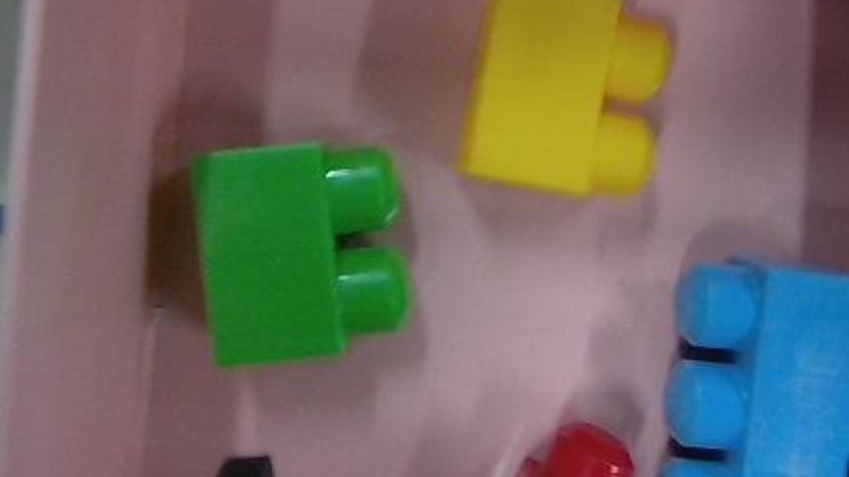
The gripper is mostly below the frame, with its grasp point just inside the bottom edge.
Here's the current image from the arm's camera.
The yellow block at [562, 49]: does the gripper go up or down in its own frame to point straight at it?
up
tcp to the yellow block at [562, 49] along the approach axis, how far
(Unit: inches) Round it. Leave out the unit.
5
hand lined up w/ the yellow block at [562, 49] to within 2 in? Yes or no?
No
